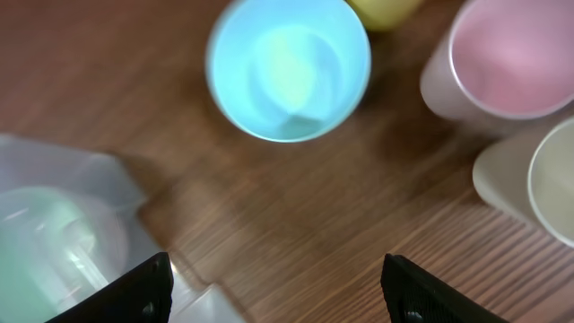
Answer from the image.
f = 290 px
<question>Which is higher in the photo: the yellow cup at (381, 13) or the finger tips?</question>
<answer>the yellow cup at (381, 13)</answer>
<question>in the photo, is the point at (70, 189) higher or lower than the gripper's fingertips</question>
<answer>higher</answer>
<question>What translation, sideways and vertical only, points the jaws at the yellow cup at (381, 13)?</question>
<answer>76 mm right; 82 mm up</answer>
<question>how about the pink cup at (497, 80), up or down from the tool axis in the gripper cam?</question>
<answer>up</answer>
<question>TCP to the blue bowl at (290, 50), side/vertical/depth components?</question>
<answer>4 mm right; 53 mm up; 206 mm forward</answer>
